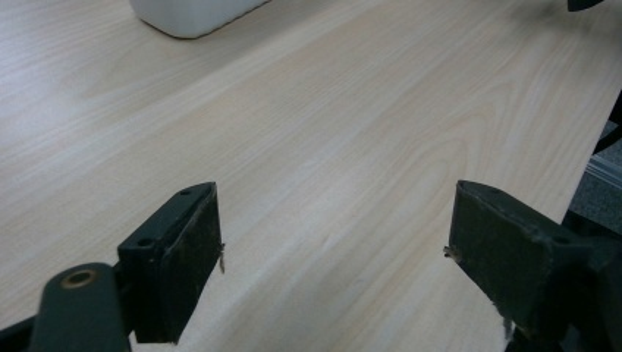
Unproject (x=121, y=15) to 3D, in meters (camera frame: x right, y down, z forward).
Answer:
(-0.145, -0.123, 0.241)

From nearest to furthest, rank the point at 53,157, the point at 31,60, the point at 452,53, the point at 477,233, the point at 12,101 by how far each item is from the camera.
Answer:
1. the point at 477,233
2. the point at 53,157
3. the point at 12,101
4. the point at 31,60
5. the point at 452,53

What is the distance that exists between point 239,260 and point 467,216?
0.300ft

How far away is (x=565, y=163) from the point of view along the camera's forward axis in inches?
7.34

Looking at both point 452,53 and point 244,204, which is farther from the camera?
point 452,53

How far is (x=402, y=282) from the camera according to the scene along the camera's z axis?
0.137 meters

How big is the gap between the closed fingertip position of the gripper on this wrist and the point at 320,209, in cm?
4.2

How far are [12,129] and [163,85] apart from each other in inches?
3.12

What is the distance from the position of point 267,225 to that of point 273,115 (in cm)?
7.3

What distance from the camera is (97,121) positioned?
0.176 meters

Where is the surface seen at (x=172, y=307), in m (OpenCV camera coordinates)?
(-0.030, 0.028, 0.069)

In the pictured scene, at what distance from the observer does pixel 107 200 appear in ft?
0.485

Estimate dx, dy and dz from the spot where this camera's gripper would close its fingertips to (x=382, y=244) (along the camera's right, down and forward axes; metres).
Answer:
(0.023, 0.024, 0.033)

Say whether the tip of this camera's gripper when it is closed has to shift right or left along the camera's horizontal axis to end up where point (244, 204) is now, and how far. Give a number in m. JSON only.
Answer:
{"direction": "left", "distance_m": 0.042}

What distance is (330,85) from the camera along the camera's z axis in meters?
0.211

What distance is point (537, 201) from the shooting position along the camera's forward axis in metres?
0.169

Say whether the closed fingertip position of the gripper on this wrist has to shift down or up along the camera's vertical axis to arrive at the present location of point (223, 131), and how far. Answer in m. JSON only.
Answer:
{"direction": "up", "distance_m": 0.033}

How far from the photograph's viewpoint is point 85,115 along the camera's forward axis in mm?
178

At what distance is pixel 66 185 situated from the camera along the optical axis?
0.150m

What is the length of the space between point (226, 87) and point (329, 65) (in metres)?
0.073

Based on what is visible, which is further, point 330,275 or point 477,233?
point 330,275

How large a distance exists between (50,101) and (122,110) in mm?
41

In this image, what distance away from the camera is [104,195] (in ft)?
0.489

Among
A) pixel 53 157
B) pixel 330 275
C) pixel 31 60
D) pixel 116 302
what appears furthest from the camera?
pixel 31 60

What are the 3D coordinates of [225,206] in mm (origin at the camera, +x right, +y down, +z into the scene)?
(-41, 14, 151)

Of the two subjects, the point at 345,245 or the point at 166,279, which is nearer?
the point at 166,279
